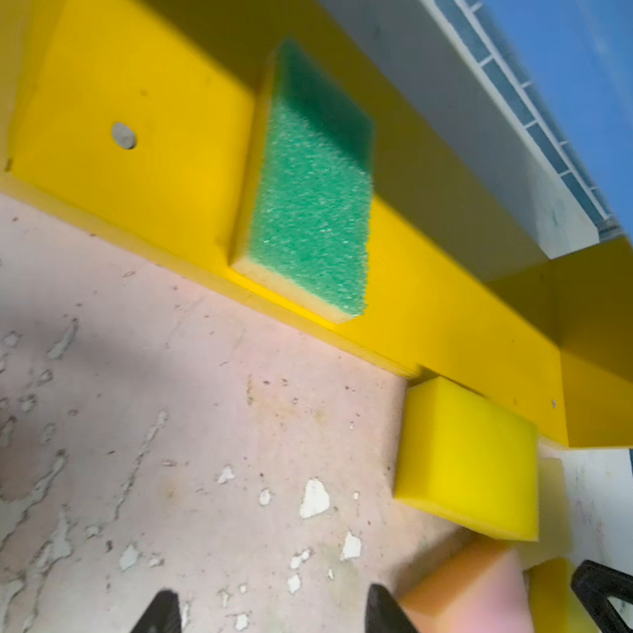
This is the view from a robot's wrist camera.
With sorted(objs, key=lambda o: o.x), would the yellow sponge located at column 466, row 466 appear after or before a detection at the image's centre column?
after
Printed on a clear overhead transparency and flipped over, which side of the green-topped sponge located at column 302, row 228 would the yellow sponge located at column 466, row 466 show up on, right or left?
left
After a horizontal flip of the picture, which one should I tell a viewer is the leftmost, the pink sponge located at column 466, row 609 or the green-topped sponge located at column 302, row 228?
the pink sponge
Sliding a ruler held flat across the picture from its bottom edge upward, which of the pink sponge located at column 466, row 609 or the yellow sponge located at column 466, row 466 does the ruler reach first?
the pink sponge
